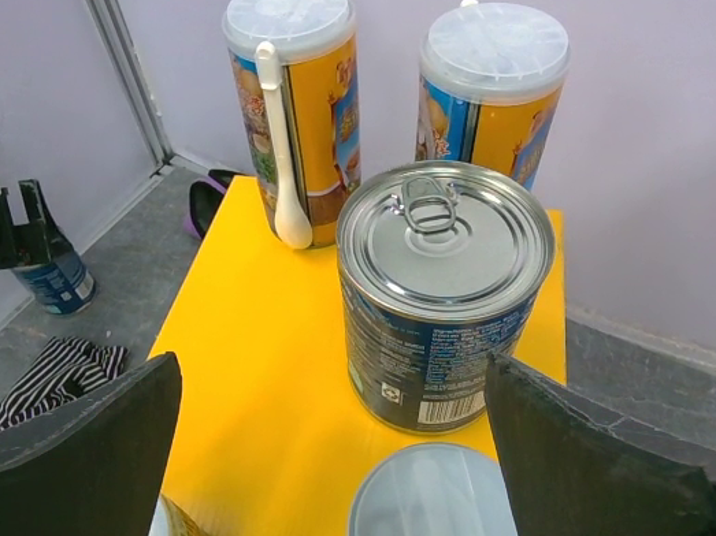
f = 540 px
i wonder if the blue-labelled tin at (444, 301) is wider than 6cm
yep
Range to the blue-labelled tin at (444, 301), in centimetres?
Depth: 20cm.
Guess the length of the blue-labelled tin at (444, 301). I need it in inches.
Around 5in long.
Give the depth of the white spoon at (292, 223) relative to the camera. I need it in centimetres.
That's 33cm.
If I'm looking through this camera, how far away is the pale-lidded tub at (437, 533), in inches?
Its depth is about 7in.
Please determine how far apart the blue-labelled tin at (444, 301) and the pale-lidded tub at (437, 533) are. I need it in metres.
Best guess: 0.08m.
